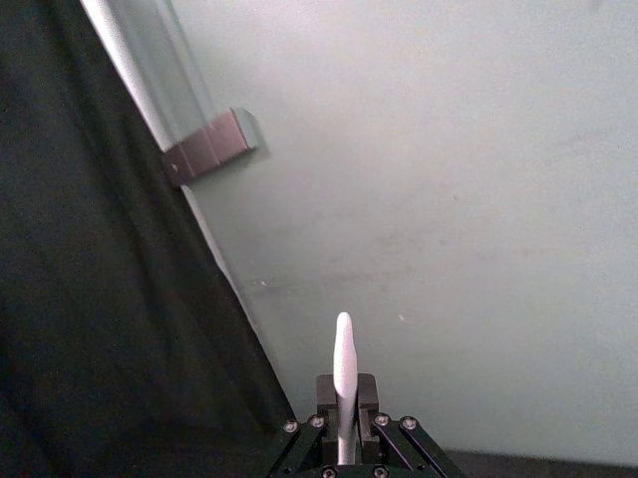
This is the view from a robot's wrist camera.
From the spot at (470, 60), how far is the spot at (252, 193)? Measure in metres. 0.512 m
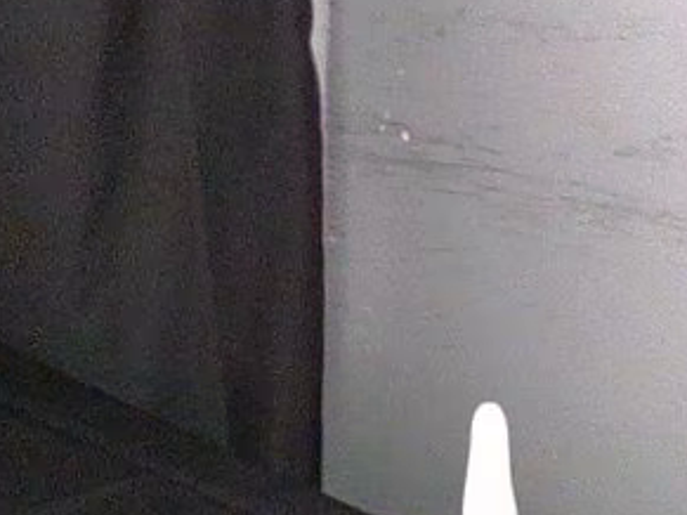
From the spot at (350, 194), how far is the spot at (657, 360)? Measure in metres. 0.342 m
